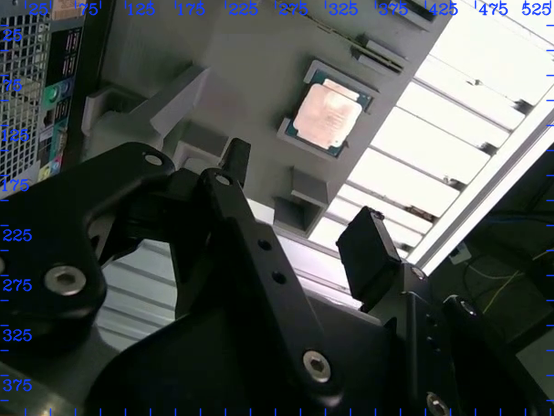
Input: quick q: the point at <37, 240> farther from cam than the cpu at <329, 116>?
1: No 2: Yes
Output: 1
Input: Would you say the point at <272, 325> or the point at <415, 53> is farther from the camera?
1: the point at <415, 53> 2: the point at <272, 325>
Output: 1
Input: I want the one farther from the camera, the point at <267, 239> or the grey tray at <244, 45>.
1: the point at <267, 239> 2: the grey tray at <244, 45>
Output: 2
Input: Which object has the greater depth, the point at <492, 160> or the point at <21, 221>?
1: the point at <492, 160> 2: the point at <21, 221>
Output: 1
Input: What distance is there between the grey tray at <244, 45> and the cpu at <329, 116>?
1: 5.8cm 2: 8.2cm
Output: 2
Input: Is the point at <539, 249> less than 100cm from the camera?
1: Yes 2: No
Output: 2
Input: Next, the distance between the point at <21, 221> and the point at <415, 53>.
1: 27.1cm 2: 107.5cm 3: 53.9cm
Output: 1
